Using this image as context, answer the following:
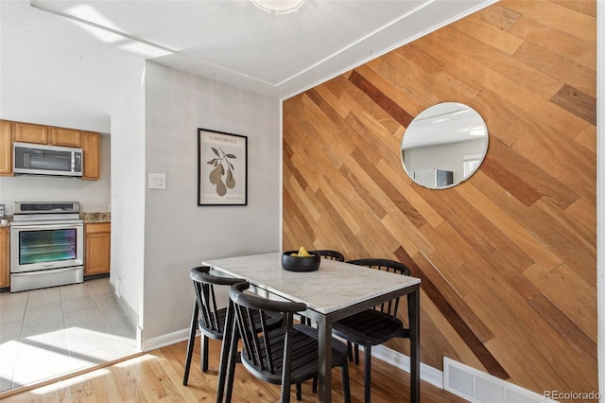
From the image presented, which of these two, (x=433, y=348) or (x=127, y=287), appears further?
(x=127, y=287)

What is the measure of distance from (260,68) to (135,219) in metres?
1.78

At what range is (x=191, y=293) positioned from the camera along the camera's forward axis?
2.69m

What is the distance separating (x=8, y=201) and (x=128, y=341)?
3.37m

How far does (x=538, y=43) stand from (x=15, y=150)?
5719mm

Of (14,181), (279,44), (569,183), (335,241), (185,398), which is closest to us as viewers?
(569,183)

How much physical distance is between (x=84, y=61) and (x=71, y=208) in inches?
120

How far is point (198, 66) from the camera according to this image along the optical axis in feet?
8.42

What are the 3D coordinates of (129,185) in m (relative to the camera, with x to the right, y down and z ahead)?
(-1.71, -0.15, 2.89)

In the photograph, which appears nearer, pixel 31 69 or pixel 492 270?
pixel 492 270

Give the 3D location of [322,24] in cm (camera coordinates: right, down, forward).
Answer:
(14, -120, 198)

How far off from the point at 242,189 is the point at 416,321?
2035 mm

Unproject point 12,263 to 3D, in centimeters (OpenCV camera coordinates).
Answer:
(-381, 81, 384)

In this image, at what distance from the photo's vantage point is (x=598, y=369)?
4.57 ft

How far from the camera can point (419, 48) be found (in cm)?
208

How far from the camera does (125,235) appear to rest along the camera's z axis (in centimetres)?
304

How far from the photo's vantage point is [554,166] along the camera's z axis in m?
1.53

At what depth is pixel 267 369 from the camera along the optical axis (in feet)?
4.38

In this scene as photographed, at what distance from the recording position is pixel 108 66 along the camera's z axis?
2.54 meters

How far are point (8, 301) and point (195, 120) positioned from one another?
3.30 metres

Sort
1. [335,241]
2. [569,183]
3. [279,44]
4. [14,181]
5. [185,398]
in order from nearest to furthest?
1. [569,183]
2. [185,398]
3. [279,44]
4. [335,241]
5. [14,181]

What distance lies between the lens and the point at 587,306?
4.69ft

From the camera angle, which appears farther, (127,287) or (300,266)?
(127,287)
